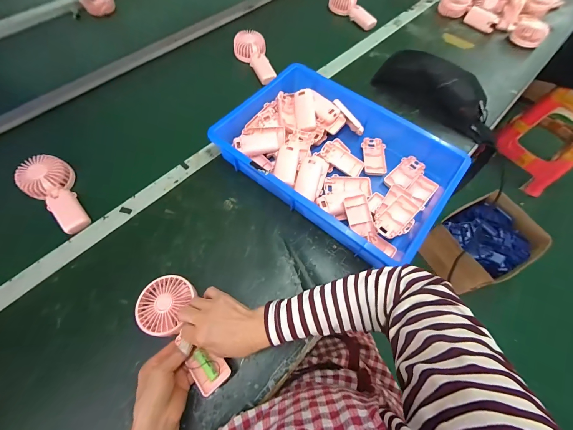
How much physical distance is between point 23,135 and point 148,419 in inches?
25.61

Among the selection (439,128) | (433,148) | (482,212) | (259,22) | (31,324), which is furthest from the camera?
(482,212)

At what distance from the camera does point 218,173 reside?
561 mm

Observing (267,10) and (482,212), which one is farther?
(482,212)

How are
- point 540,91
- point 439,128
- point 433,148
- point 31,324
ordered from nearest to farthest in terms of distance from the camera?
point 31,324
point 433,148
point 439,128
point 540,91

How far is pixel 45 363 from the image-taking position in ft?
1.271

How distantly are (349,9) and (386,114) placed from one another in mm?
512

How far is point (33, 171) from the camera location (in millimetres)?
507

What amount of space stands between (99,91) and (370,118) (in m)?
0.667

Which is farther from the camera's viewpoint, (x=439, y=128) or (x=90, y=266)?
(x=439, y=128)

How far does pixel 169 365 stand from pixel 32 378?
21.9cm

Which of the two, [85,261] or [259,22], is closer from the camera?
[85,261]

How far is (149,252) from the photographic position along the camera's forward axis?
0.470 meters

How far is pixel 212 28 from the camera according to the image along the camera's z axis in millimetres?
791

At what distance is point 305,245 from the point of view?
1.644 ft

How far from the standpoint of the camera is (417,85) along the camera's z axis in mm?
669

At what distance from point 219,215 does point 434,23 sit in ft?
3.001

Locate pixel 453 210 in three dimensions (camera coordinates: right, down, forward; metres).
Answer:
(0.710, -0.020, 1.119)

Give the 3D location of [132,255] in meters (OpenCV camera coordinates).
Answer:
(-0.272, 0.071, 0.464)

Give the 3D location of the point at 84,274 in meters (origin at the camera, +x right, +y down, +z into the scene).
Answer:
(-0.344, 0.102, 0.447)

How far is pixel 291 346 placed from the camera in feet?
1.382

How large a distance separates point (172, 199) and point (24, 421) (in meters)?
0.380

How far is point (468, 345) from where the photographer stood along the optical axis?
0.222 metres
